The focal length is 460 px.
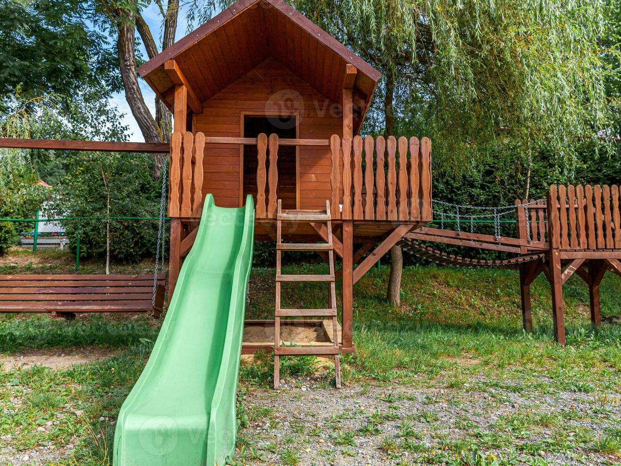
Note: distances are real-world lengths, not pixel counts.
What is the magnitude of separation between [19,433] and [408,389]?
3.69 m

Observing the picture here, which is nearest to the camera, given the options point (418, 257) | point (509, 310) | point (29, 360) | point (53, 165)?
point (29, 360)

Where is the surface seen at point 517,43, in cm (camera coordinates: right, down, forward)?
(434, -398, 958)

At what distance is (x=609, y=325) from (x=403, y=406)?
7732mm

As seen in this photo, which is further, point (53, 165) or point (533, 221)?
point (53, 165)

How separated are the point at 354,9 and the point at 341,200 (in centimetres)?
514

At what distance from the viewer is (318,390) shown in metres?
5.02

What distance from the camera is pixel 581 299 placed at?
12746mm

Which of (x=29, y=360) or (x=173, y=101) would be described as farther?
(x=173, y=101)

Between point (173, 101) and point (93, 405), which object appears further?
point (173, 101)

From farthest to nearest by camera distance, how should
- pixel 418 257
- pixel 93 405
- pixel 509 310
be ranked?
pixel 418 257
pixel 509 310
pixel 93 405

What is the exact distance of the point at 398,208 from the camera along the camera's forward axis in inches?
261

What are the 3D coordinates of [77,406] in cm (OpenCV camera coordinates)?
(-222, 165, 442)

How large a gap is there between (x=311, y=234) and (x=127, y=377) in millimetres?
3761

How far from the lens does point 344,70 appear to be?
675 centimetres

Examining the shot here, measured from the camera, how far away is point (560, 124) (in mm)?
10282

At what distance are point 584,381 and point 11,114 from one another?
44.9 ft

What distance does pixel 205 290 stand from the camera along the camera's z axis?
4.98m

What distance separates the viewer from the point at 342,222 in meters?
6.55

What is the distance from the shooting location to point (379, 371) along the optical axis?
18.6 feet

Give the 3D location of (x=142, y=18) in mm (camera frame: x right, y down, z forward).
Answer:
(-5184, -6637, 14307)

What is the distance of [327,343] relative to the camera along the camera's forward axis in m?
6.48

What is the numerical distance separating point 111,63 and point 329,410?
54.8 ft
